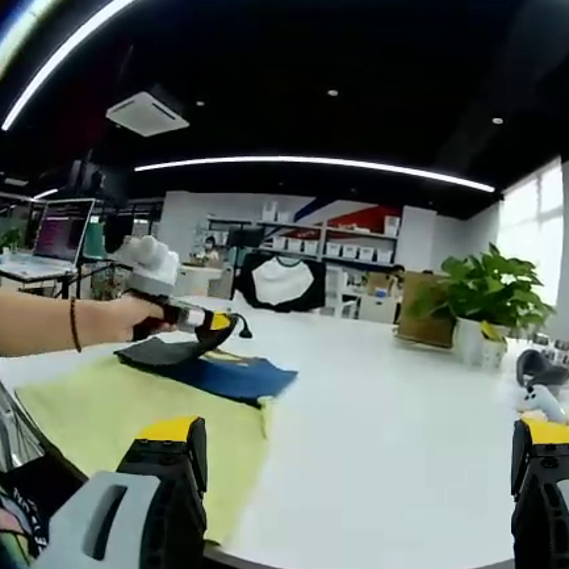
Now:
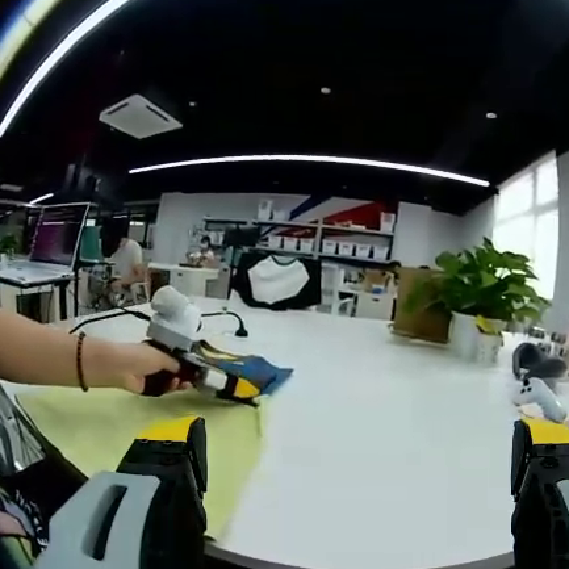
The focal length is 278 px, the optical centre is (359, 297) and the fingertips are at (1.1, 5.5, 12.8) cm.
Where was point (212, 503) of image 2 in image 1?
[213, 505]
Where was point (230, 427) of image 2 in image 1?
[233, 428]
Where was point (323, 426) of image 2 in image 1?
[328, 429]
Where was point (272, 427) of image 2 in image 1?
[276, 429]
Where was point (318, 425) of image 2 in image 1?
[323, 428]
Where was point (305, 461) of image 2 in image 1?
[310, 465]
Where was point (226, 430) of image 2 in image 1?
[229, 431]
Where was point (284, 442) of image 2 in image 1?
[288, 444]
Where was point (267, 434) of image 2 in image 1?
[271, 436]
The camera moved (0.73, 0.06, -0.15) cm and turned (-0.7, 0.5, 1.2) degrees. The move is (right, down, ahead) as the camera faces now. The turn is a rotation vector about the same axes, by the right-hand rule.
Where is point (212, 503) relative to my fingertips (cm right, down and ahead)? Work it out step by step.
Match in image 1: (213, 505)
Lens distortion: too large to triangulate
Depth by eye: about 16.5 cm
Right of the camera: about -12.7 cm
Down from the camera: about 17.8 cm
From the fingertips = (right, down, depth) - fingertips = (-12.7, 17.8, 16.5) - (1.1, 5.5, 12.8) = (-13.8, 12.3, 3.7) cm
Would the fingertips close on that exact spot? no
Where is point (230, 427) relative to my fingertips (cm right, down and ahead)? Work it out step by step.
Match in image 1: (233, 428)
Lens distortion: too large to triangulate
Depth by eye: about 29.1 cm
Right of the camera: about -15.9 cm
Down from the camera: about 16.1 cm
From the fingertips = (right, down, depth) - fingertips = (-15.9, 16.1, 29.1) - (1.1, 5.5, 12.8) = (-17.0, 10.6, 16.3) cm
Would the fingertips close on that exact spot? no
